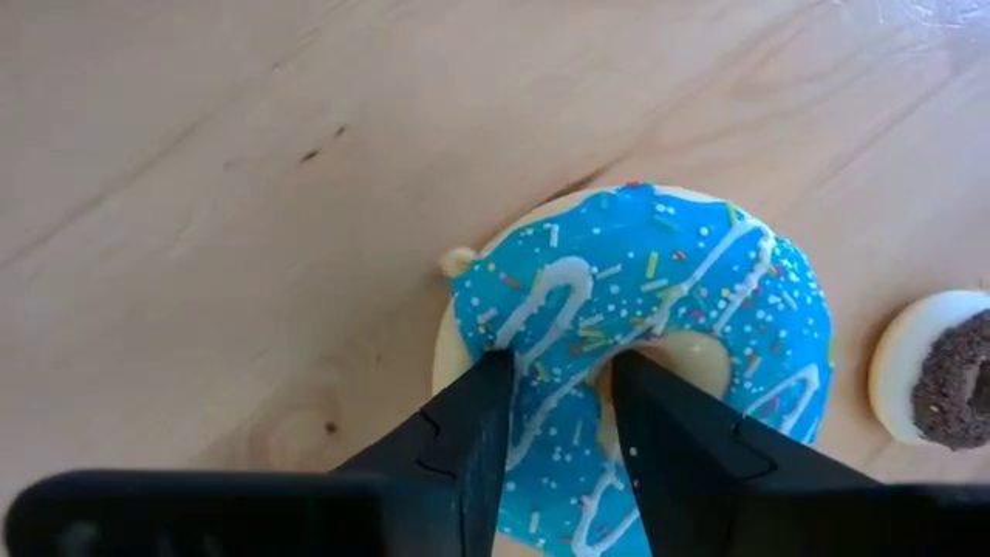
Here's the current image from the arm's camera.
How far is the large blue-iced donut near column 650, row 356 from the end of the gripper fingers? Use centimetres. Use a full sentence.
The large blue-iced donut near column 650, row 356 sits 2.3 cm from the gripper's fingertips.

